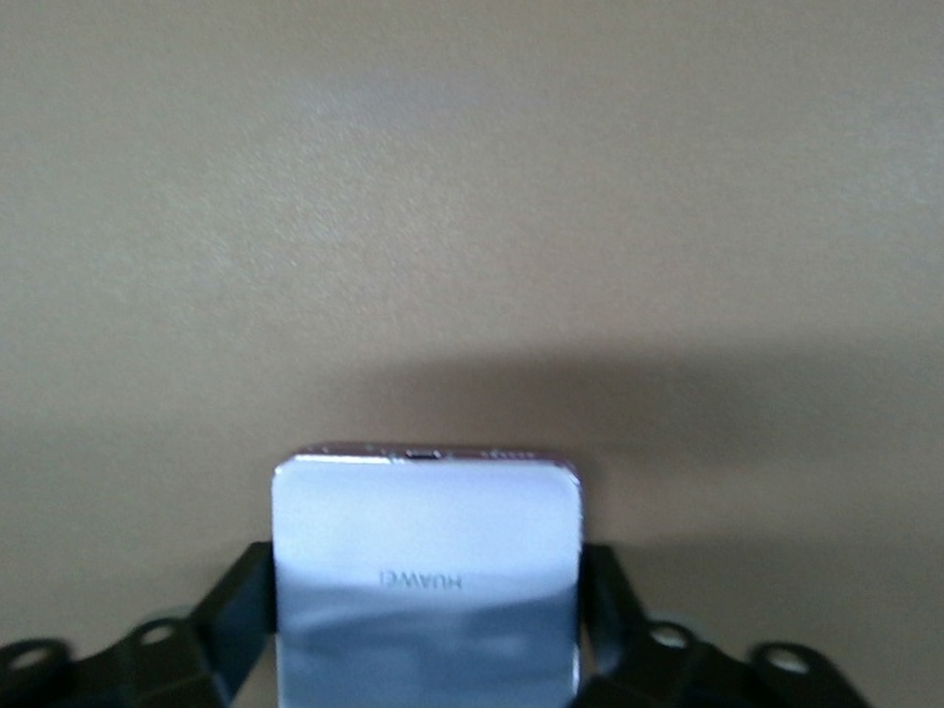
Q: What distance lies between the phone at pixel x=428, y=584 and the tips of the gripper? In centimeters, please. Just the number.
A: 3.1
